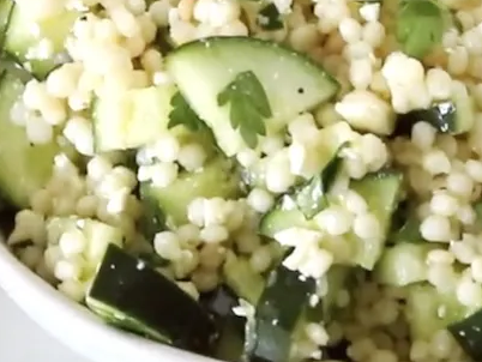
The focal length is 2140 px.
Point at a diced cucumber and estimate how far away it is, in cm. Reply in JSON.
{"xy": [263, 66], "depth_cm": 55.5}
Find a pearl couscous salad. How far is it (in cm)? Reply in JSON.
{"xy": [339, 60], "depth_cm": 57.2}
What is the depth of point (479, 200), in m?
0.559
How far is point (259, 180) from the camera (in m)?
0.555
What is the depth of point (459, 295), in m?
0.545
